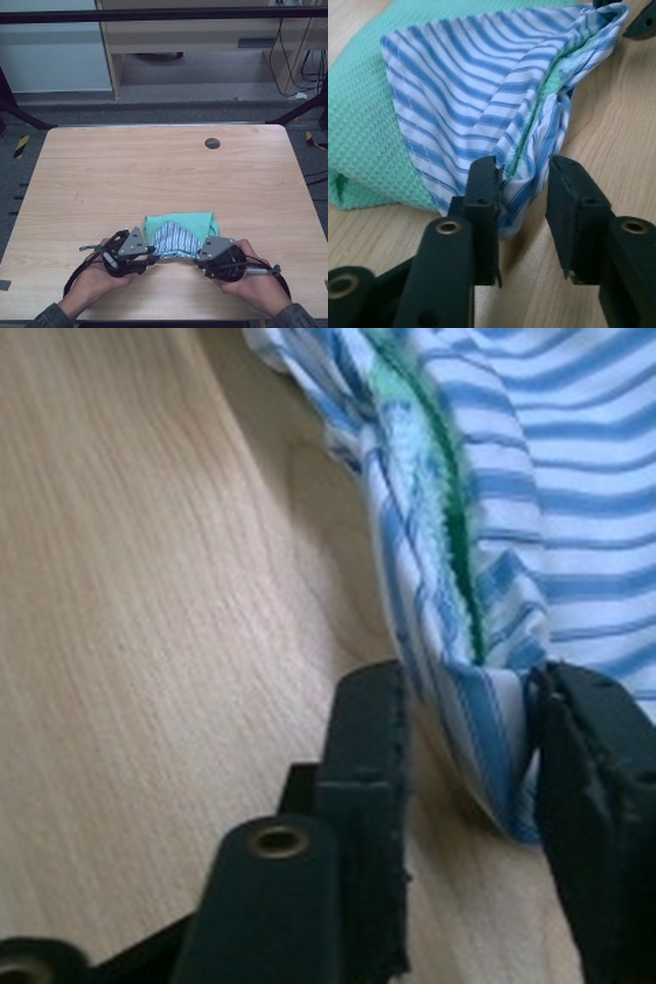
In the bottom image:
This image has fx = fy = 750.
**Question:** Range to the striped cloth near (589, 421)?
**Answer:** About 13.4cm.

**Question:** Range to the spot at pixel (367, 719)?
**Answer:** About 8.3cm.

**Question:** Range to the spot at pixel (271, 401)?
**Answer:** About 15.3cm.

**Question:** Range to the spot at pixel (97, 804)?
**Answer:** About 11.9cm.

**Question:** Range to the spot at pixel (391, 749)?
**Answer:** About 7.8cm.

